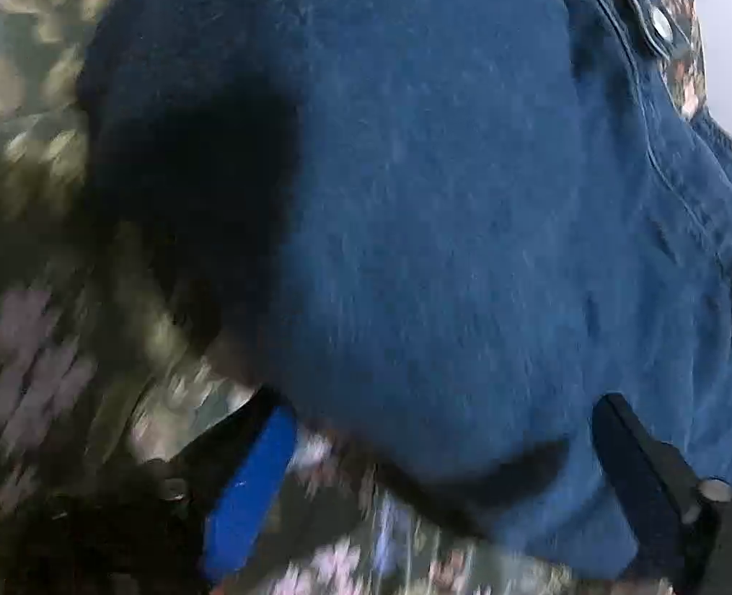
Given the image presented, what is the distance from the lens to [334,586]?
128 millimetres

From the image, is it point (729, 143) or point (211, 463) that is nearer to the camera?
point (211, 463)

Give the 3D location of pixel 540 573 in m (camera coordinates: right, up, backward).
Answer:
(0.078, -0.137, -0.173)

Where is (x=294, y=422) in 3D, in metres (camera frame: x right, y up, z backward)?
(-0.019, -0.033, -0.113)

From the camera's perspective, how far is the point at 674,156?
18.7 centimetres

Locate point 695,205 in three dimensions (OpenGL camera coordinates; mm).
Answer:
(183, 52, -194)

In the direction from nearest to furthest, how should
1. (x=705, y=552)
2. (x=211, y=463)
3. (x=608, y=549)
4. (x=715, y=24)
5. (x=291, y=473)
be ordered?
(x=705, y=552) → (x=211, y=463) → (x=291, y=473) → (x=608, y=549) → (x=715, y=24)

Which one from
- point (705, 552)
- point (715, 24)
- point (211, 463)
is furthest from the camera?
point (715, 24)

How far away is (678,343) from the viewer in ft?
0.644

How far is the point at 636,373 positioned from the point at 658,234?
0.079 m

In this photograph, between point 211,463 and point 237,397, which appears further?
point 237,397

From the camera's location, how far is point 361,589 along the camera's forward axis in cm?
13.3

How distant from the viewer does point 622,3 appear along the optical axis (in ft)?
0.443

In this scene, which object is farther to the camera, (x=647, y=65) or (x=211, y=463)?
(x=647, y=65)

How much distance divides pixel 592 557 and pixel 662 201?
187 mm

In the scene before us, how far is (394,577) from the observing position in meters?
0.141

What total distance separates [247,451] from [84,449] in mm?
49

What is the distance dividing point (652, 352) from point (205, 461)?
7.99 inches

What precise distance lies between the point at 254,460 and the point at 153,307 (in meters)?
0.048

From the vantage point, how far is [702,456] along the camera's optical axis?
9.26 inches

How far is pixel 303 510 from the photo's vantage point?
0.130 metres

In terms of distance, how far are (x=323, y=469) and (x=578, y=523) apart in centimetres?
10.1

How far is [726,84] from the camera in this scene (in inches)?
35.26
